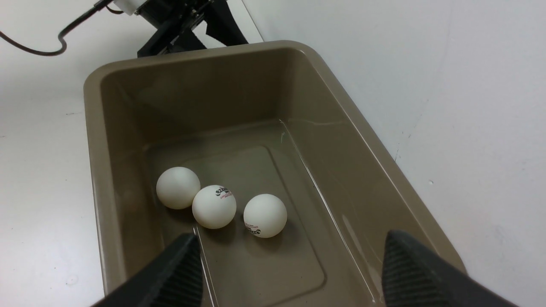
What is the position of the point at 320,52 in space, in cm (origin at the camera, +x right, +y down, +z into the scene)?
(4.2, -11.4, 40.9)

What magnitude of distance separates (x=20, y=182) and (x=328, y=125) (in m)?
0.299

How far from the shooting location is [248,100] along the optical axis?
426 mm

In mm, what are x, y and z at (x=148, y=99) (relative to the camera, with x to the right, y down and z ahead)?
(-130, -59, 378)

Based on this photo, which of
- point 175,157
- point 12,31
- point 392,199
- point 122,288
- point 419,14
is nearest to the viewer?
point 122,288

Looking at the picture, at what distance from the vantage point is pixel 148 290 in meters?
0.083

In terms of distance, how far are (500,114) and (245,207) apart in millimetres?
210

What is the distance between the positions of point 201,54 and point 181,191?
0.432ft

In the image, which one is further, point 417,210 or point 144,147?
point 144,147

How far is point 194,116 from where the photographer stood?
414 mm

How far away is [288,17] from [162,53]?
0.546 feet

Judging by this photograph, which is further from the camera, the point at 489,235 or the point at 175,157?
the point at 175,157

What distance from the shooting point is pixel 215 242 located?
0.351m

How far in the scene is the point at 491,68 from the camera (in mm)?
216

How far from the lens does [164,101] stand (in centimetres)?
38.6

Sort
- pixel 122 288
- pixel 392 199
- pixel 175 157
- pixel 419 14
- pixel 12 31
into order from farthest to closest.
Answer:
1. pixel 12 31
2. pixel 175 157
3. pixel 392 199
4. pixel 419 14
5. pixel 122 288

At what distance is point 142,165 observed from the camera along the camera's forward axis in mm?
378

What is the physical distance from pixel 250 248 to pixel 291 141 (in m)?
0.140

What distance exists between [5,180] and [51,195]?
0.051 m

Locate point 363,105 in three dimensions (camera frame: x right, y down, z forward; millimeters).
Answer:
(74, -50, 349)

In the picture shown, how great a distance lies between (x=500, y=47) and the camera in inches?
8.20

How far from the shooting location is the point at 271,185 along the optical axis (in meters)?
0.396

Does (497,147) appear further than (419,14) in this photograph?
No
